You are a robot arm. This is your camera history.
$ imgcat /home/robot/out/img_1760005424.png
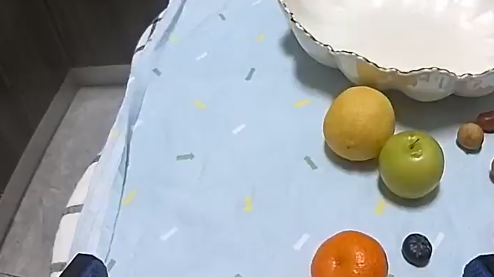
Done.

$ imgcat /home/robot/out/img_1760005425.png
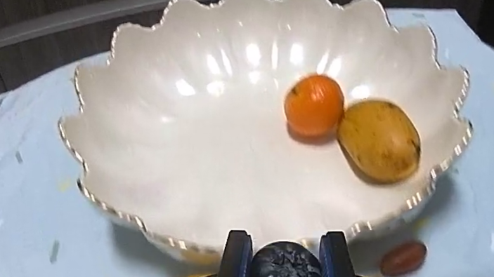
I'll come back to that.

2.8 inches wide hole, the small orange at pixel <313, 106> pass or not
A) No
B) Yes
B
